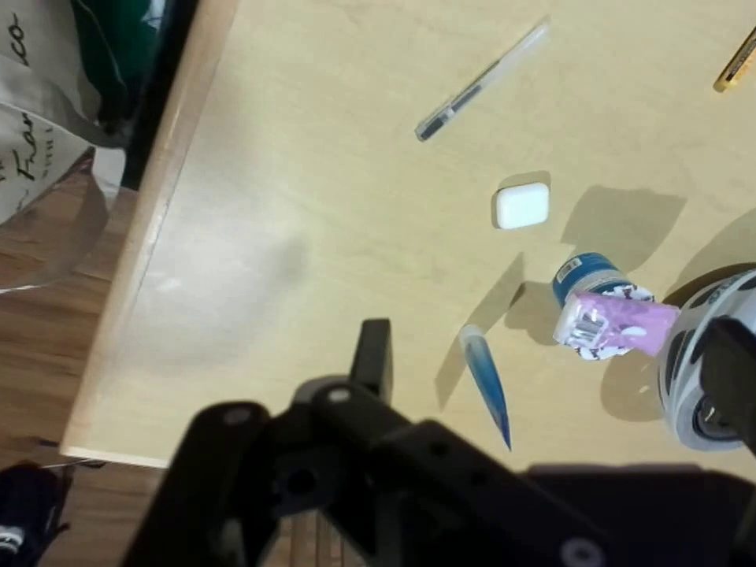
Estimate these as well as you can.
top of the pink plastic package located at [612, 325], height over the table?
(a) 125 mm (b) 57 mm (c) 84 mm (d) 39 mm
a
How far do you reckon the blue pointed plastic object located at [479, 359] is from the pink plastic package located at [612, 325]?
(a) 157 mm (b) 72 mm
a
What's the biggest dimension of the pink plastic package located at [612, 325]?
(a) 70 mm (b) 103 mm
b
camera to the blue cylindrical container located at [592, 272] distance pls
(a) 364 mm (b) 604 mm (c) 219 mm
b
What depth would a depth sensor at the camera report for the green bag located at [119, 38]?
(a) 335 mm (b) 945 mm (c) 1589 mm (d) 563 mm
d
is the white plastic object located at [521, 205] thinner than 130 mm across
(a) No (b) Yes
b
